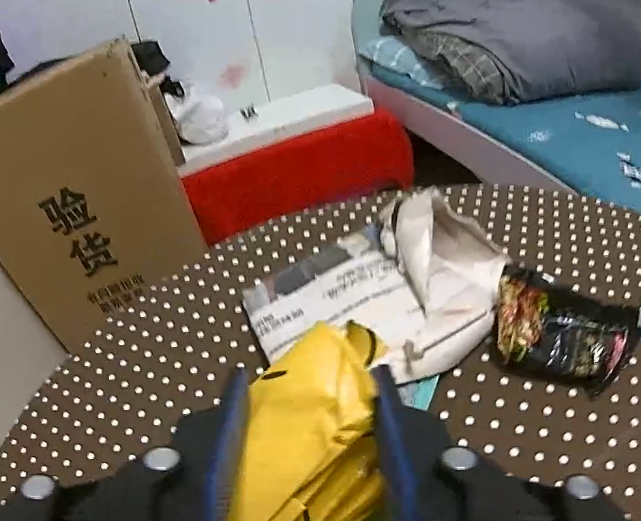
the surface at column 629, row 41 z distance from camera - 104.8 cm
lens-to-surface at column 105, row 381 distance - 22.0 cm
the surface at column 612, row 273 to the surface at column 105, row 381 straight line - 31.8 cm
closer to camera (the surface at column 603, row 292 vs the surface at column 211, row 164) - the surface at column 603, row 292
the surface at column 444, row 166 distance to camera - 160.3 cm
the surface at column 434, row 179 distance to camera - 159.8 cm
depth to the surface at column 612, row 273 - 21.7 cm
